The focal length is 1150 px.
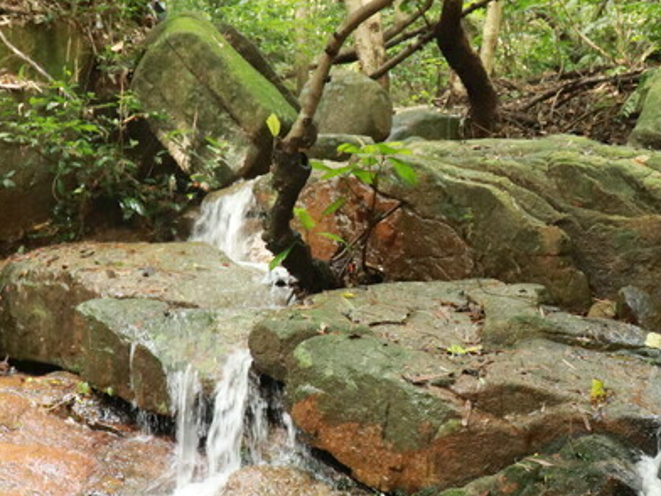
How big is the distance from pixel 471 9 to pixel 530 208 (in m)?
1.20

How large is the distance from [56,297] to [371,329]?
76.0 inches

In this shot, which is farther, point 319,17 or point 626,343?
point 319,17

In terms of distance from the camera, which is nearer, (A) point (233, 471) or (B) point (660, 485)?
(B) point (660, 485)

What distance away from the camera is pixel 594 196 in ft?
21.5

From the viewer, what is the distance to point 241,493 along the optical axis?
5.17 meters

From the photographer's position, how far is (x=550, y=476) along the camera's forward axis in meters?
4.85

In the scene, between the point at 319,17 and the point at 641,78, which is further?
the point at 319,17

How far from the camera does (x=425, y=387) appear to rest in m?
5.21

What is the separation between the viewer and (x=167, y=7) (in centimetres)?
956

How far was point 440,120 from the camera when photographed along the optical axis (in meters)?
8.70

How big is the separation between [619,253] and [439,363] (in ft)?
5.41

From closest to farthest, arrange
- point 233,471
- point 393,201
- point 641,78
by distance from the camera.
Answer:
point 233,471
point 393,201
point 641,78

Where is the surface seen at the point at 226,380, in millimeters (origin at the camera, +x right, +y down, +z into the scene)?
(-496, 651, 5865)

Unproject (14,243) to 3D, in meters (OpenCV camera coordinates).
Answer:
(-1.96, -0.03, 7.63)

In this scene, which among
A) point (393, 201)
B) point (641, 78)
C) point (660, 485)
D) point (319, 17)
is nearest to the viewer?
point (660, 485)

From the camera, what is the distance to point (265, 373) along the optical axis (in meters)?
5.80

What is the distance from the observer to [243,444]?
18.8 ft

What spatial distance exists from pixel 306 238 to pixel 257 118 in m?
1.48

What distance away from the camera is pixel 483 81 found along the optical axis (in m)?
7.92

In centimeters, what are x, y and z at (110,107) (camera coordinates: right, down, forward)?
(-147, -97, 814)

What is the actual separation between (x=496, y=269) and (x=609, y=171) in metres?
0.90

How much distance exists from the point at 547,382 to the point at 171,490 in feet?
5.95
